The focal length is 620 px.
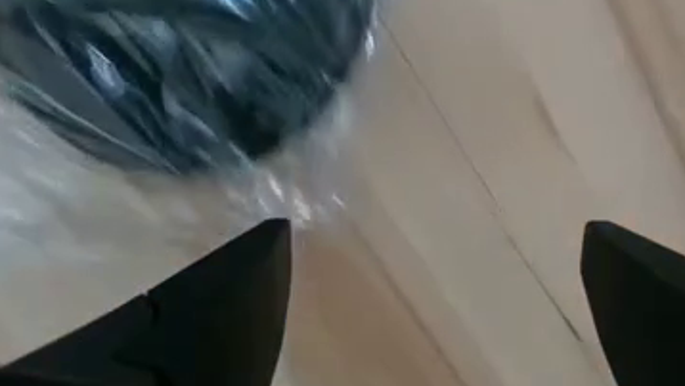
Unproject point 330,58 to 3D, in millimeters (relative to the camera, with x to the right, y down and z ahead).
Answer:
(-3, -30, 136)

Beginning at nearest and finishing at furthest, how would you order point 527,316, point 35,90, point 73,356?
point 73,356, point 35,90, point 527,316

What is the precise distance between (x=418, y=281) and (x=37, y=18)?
0.103m

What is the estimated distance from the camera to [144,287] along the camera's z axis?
0.148 metres

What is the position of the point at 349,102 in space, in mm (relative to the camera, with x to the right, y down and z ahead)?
(2, -21, 139)

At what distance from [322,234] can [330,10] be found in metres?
0.052

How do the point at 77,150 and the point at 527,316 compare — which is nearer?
the point at 77,150

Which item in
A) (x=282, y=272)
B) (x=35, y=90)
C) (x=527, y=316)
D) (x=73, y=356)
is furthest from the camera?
(x=527, y=316)

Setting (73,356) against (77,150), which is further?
(77,150)

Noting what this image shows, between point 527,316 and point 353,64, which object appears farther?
point 527,316

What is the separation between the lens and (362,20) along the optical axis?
0.438 feet

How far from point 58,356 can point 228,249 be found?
3.2 cm

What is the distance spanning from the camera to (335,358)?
6.26 inches

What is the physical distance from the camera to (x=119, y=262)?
145 millimetres

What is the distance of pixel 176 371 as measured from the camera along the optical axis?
0.064 m

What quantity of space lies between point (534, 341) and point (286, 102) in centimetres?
9.0

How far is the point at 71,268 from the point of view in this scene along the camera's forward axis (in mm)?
145

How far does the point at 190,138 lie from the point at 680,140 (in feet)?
0.389

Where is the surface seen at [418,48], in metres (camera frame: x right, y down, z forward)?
(0.017, -0.032, 0.137)

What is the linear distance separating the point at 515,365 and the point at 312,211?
70 mm

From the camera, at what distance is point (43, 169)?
137 millimetres

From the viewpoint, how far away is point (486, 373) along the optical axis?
166 millimetres

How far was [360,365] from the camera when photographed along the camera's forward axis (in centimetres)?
16.1
